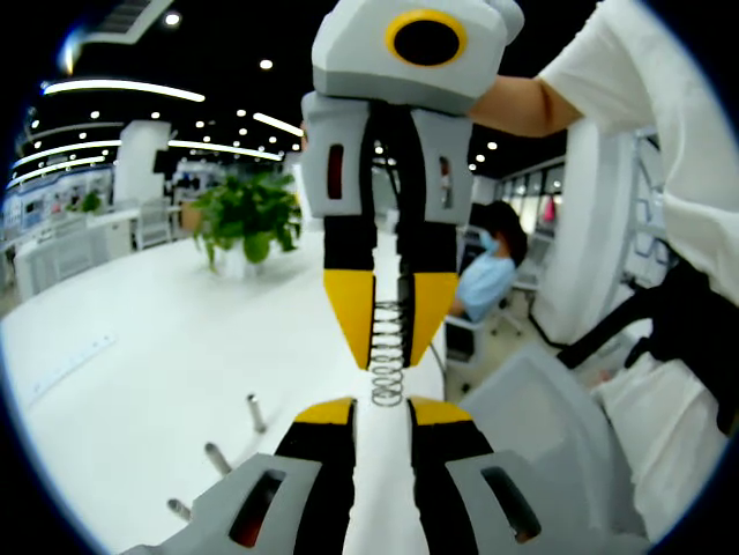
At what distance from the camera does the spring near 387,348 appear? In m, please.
0.111 m

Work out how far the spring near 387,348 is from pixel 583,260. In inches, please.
98.4 in

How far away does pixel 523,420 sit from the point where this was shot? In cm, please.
20.1 cm

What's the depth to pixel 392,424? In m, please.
0.278 m

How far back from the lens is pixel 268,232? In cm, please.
57.8 cm

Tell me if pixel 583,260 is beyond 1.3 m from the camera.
yep

